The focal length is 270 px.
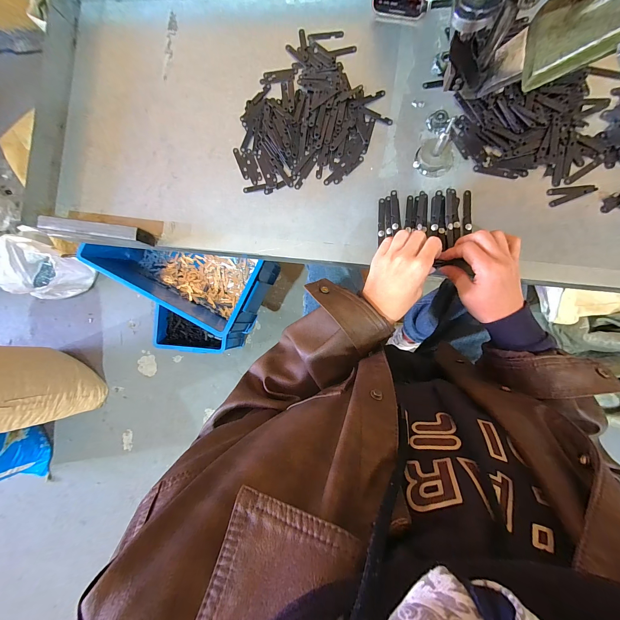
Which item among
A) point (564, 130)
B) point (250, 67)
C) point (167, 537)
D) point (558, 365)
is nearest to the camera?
point (167, 537)

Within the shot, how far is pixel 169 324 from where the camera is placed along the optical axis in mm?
1119

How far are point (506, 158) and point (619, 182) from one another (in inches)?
5.24

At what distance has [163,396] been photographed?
1.330m

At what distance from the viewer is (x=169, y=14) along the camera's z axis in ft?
1.461

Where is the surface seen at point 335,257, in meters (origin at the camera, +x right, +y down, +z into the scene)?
(0.036, -0.074, 0.384)

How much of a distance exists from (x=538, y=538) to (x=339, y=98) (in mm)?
495

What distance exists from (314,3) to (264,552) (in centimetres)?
64.2

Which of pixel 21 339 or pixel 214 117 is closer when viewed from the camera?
pixel 214 117

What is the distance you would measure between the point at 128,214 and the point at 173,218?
0.082m

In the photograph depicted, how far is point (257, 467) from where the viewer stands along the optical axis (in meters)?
0.194

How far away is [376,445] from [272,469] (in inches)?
2.99

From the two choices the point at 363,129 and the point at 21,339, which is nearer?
the point at 363,129

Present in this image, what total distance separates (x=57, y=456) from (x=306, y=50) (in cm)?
192.4

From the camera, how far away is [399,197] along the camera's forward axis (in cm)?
37.2

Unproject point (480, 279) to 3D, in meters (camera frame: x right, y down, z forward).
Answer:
(0.187, -0.033, 0.301)

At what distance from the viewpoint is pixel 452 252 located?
1.054 feet

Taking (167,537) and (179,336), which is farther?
(179,336)

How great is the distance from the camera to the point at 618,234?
0.334 metres

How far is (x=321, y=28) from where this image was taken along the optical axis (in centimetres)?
40.4

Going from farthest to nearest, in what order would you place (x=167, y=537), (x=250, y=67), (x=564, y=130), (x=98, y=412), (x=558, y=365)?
(x=98, y=412), (x=250, y=67), (x=564, y=130), (x=558, y=365), (x=167, y=537)

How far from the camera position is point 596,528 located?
148mm

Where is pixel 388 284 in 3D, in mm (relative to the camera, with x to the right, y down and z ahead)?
(89, -29, 310)
